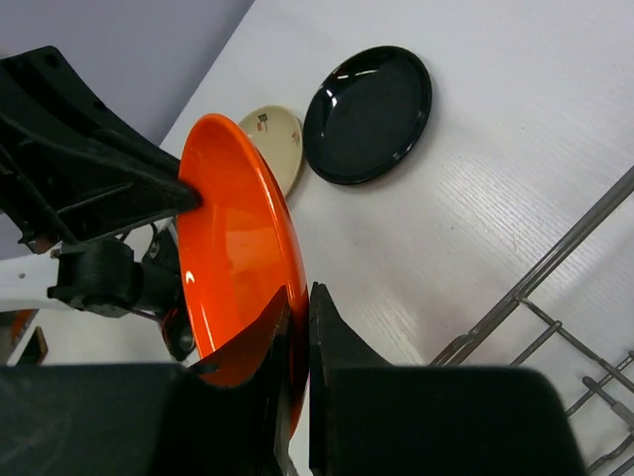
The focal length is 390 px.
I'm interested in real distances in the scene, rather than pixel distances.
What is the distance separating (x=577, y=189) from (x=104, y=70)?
0.625 metres

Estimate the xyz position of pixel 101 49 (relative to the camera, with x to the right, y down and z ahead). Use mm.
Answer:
(-313, -275, 556)

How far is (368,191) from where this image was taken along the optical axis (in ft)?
1.279

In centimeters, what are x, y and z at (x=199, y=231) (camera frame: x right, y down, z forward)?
(-6.9, -0.5, 22.5)

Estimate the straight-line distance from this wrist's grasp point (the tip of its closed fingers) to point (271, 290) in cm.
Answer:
3.8

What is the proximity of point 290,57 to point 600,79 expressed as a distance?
0.351m

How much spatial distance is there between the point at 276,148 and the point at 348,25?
0.543ft

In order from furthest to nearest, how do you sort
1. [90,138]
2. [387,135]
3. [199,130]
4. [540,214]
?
[387,135], [540,214], [90,138], [199,130]

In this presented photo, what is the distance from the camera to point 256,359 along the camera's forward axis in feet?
0.256

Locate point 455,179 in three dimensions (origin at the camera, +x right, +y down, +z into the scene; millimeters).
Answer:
(118, -52, 337)

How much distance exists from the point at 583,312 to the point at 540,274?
36mm

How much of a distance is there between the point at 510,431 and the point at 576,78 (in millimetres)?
350

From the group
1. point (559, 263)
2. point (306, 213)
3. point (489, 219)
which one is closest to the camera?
point (559, 263)

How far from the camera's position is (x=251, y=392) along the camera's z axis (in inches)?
2.44

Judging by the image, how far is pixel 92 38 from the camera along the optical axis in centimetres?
54.2

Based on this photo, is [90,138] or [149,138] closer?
[90,138]

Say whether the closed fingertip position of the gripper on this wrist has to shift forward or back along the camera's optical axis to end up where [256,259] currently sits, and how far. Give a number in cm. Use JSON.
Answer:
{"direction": "forward", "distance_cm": 4.4}

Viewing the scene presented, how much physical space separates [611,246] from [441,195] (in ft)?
0.423

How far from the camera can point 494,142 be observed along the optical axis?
324 mm

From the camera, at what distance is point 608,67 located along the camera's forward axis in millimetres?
284

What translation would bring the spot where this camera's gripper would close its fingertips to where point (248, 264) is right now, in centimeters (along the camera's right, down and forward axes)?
(-3.1, -0.7, 5.1)

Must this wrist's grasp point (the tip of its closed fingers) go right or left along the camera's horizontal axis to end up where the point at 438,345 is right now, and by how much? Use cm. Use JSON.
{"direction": "right", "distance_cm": 10.2}

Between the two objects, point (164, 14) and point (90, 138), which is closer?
point (90, 138)

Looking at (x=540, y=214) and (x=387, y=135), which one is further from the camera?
(x=387, y=135)

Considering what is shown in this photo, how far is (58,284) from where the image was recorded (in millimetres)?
425

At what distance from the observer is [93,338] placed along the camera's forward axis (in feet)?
2.209

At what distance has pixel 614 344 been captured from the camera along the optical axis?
249 mm
